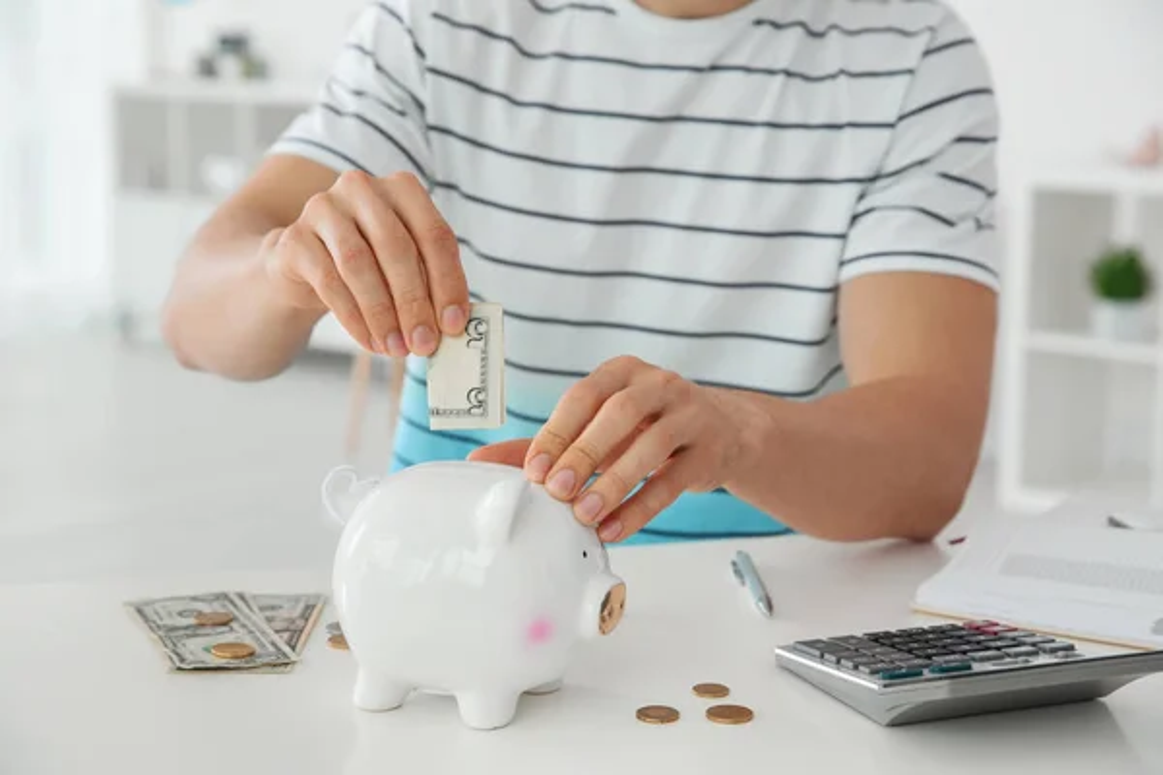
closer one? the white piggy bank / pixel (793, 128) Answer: the white piggy bank
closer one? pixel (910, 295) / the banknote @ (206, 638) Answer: the banknote @ (206, 638)
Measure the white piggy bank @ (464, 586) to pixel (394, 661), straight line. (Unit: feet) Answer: 0.2 ft
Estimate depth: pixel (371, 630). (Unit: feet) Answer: 4.9 ft
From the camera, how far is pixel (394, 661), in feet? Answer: 4.9 ft
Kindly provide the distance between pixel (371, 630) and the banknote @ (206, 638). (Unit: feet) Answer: 0.6 ft
